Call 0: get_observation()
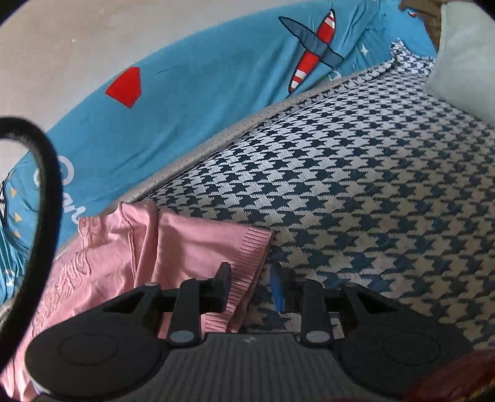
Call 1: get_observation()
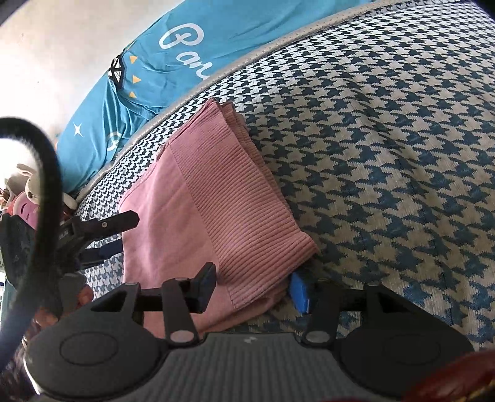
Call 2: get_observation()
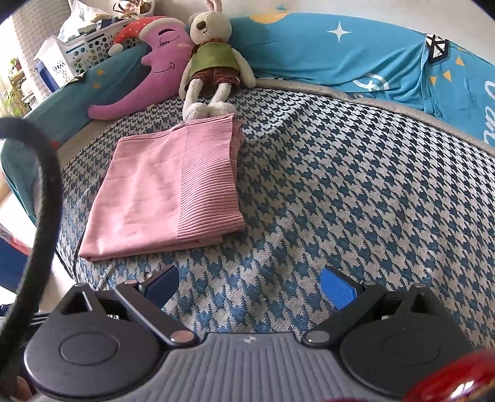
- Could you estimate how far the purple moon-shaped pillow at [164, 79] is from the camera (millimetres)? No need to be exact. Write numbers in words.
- Four hundred sixty-four millimetres.
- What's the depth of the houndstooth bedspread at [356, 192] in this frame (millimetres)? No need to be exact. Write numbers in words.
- Two hundred fifty-four millimetres.
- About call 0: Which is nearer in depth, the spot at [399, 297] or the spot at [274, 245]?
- The spot at [399, 297].
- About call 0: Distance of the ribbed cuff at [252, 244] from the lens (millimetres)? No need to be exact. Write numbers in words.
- One hundred ninety-one millimetres.
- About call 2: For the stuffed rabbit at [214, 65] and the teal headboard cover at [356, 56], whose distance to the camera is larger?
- The stuffed rabbit.
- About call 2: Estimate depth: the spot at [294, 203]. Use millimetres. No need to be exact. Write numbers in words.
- Two hundred fifty-seven millimetres.
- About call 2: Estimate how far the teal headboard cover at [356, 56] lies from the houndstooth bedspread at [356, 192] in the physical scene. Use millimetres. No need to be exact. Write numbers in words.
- Three hundred eighteen millimetres.
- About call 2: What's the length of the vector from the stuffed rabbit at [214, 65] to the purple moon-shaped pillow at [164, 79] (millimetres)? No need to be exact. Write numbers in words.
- One hundred forty-five millimetres.
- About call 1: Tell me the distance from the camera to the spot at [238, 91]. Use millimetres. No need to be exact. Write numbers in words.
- Three hundred one millimetres.
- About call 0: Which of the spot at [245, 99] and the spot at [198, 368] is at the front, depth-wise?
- The spot at [198, 368].
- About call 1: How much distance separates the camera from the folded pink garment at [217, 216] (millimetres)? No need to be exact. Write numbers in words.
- One hundred eighty-nine millimetres.
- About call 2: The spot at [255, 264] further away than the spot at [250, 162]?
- Nope.
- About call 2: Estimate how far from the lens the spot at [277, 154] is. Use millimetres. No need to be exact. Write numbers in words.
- Three hundred thirteen millimetres.
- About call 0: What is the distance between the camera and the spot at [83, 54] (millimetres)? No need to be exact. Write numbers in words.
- Two hundred forty-one millimetres.
